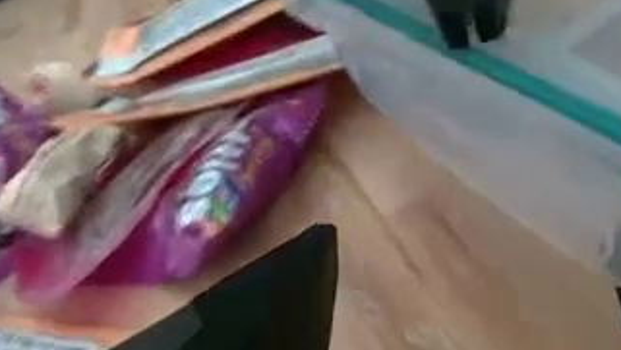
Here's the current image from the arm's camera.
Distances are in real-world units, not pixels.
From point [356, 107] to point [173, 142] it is 68 mm.
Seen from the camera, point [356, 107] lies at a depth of 232 mm.
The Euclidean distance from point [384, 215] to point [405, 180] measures 15 mm.
